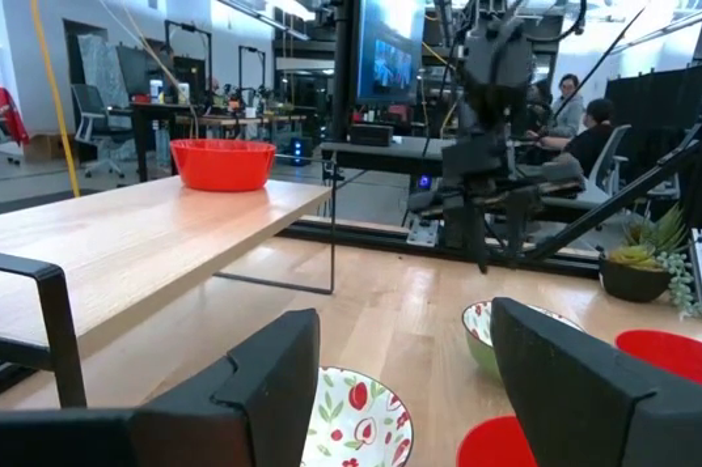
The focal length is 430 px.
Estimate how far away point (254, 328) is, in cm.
48.0
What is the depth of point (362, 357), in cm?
43.9
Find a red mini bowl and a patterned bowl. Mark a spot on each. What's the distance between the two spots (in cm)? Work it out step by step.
Red mini bowl: at (223, 165), depth: about 44.3 cm
Patterned bowl: at (360, 436), depth: about 30.8 cm
Offset across the image: about 26.4 cm
Depth offset = 44.3 - 30.8 = 13.5 cm
Distance = sqrt(offset across the image^2 + depth offset^2) = sqrt(26.4^2 + 13.5^2) = 29.7 cm
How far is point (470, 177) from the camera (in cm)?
43.0
